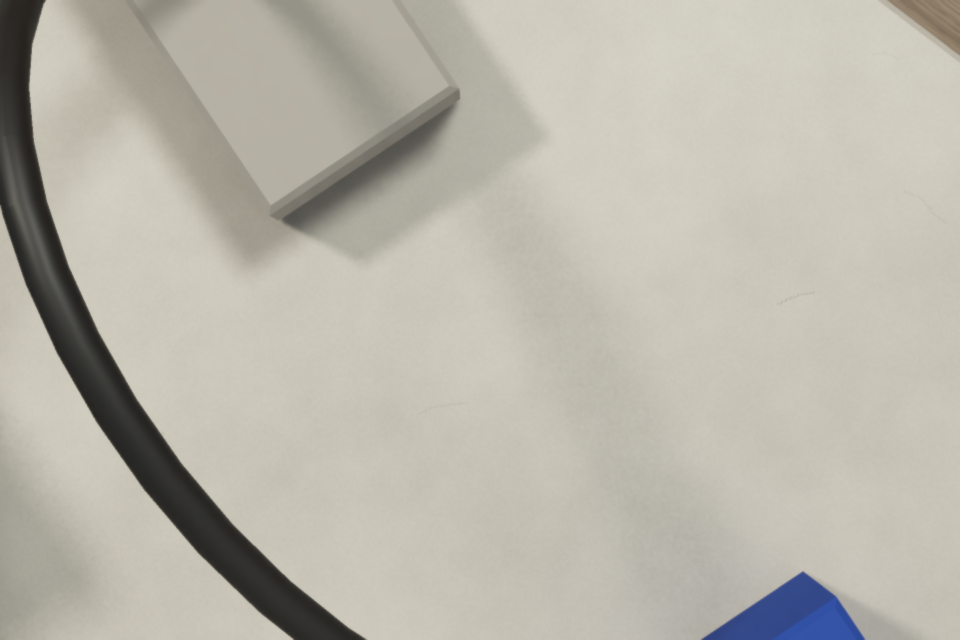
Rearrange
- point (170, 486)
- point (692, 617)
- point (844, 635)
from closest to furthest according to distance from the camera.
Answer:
1. point (170, 486)
2. point (844, 635)
3. point (692, 617)

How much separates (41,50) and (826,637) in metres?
0.278

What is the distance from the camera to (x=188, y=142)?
0.803 m

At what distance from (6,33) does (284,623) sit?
5.57 inches

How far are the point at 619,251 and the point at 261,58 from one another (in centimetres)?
11.8

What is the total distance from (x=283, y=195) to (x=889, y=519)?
0.645ft

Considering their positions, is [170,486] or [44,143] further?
[44,143]

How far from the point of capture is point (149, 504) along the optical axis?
31.59 inches

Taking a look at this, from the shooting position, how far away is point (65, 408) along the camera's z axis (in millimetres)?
802

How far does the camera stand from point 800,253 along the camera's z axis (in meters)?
0.802

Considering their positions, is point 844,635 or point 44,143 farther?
point 44,143

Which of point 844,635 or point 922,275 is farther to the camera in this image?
point 922,275

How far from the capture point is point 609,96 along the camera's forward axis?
80.3 cm

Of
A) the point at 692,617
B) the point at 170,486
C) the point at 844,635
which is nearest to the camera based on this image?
the point at 170,486

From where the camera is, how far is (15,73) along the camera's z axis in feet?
1.976

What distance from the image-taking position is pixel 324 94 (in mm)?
763

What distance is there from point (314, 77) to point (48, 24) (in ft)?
0.294

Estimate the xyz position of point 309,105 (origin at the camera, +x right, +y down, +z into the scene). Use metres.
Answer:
(-0.046, -0.058, 0.763)

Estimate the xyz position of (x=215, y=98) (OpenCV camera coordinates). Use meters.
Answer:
(-0.072, -0.060, 0.763)

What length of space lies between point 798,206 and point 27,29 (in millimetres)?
270

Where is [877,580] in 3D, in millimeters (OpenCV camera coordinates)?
(113, 74, 802)

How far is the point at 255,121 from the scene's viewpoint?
30.03 inches

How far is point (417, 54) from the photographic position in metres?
0.763
